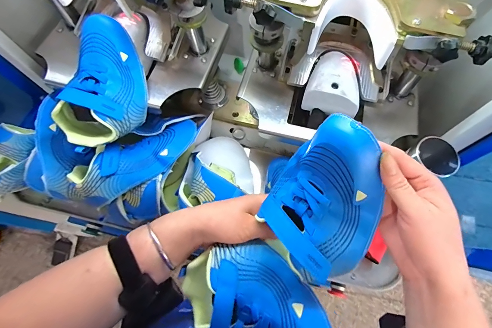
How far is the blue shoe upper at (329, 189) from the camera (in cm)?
31.2
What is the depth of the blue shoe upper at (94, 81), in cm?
46.9
